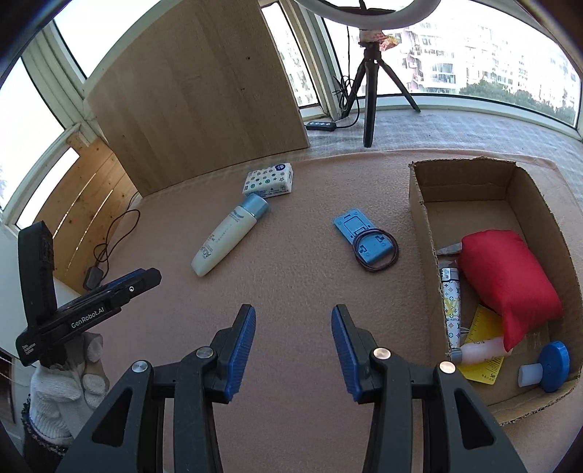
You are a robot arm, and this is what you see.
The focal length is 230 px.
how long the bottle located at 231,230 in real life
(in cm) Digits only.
14.0
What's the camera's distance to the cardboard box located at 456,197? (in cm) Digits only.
21.8
